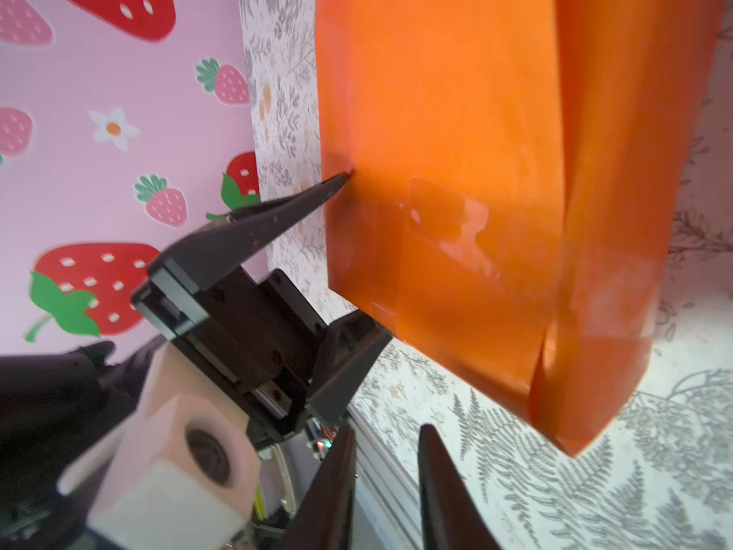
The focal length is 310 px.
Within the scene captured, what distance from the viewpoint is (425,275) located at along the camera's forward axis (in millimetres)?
105

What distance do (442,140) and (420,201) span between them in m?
0.021

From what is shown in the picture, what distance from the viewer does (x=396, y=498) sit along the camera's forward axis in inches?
13.04

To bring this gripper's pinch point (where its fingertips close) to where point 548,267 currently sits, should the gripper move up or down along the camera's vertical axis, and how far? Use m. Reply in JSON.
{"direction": "up", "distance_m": 0.050}

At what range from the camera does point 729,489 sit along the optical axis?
0.104 metres

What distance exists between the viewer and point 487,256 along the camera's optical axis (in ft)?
0.263

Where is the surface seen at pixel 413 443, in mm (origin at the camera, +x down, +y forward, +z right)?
(145, 285, 44)

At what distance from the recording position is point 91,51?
19.54 inches

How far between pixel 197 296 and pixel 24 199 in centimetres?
58.8

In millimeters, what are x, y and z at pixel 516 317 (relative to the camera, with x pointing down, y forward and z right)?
(10, 75, 38)

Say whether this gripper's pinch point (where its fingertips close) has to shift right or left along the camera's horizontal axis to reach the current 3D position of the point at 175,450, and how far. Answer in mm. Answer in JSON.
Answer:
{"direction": "left", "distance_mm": 52}

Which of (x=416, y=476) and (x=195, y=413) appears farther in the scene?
(x=416, y=476)

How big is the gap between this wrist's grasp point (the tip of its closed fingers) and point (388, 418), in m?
0.241

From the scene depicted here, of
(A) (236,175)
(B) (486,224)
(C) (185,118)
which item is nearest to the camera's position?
(B) (486,224)

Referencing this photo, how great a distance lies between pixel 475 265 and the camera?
84mm

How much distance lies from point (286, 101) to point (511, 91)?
416mm

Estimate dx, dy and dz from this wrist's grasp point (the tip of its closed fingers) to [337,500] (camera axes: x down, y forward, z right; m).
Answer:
(-0.003, -0.028, -0.012)

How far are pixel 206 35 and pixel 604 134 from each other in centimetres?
70.8

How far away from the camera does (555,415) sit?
0.241 ft

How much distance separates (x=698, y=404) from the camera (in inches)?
4.23

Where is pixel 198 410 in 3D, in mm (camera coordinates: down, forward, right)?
(38, 97, -50)

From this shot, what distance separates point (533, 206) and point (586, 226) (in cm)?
1.1

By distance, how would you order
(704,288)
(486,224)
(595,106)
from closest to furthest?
(595,106)
(486,224)
(704,288)

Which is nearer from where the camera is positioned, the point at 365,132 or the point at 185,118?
the point at 365,132

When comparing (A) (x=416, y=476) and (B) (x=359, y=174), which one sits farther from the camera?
(A) (x=416, y=476)

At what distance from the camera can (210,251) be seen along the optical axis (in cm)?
13.3

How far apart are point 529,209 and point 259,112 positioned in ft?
1.823
